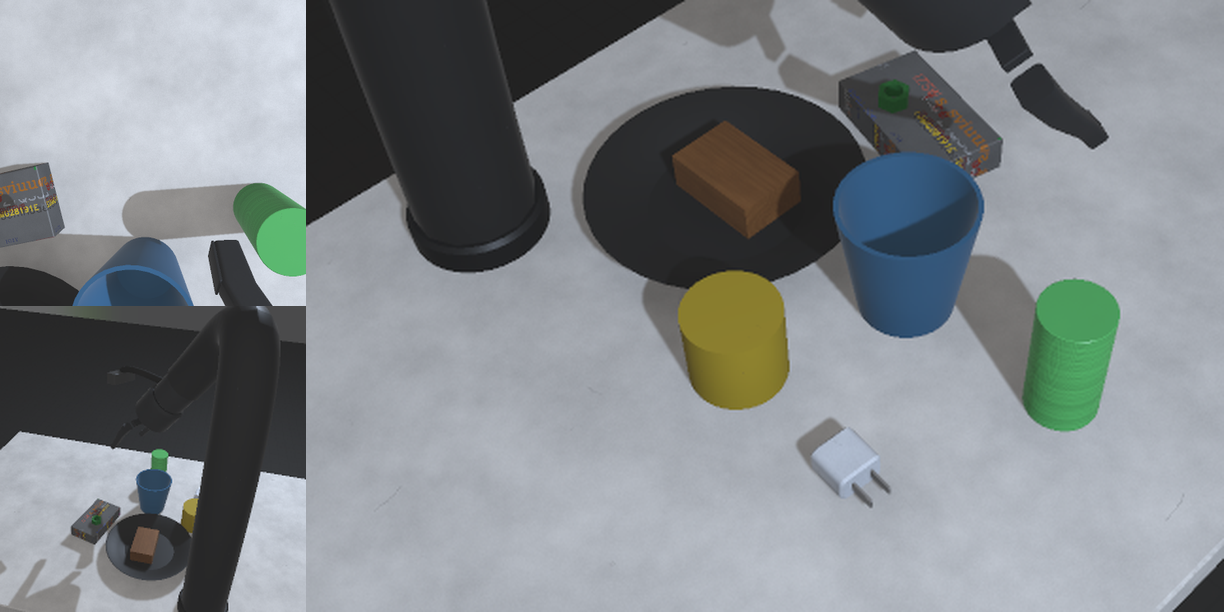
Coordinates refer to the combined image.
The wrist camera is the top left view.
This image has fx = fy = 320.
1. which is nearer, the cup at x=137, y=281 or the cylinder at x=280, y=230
The cylinder
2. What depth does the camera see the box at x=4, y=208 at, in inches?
10.2 inches
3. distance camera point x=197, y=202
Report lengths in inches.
10.7 inches
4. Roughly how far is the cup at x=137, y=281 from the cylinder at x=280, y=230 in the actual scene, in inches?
5.7 inches
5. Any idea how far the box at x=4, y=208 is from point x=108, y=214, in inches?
3.4 inches
